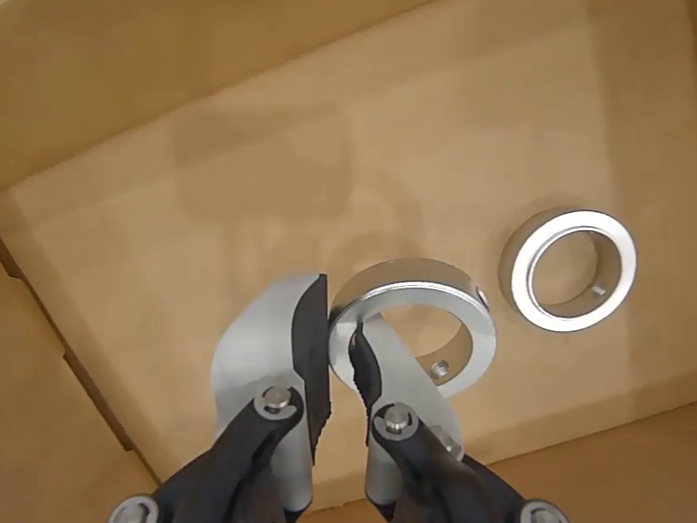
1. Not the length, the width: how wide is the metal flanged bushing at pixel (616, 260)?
I'd estimate 5 cm.
